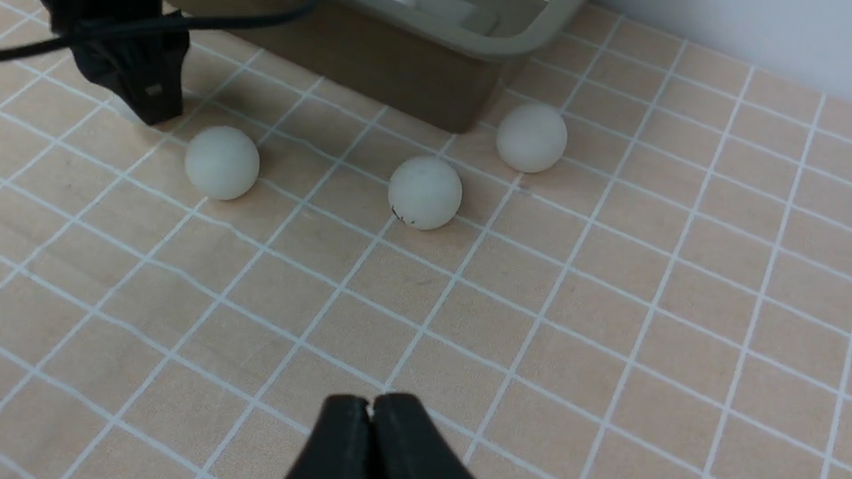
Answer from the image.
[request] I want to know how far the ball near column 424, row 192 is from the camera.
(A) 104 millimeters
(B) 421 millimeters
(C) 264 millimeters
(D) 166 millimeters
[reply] (B)
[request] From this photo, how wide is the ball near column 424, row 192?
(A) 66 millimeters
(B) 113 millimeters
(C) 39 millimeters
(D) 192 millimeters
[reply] (C)
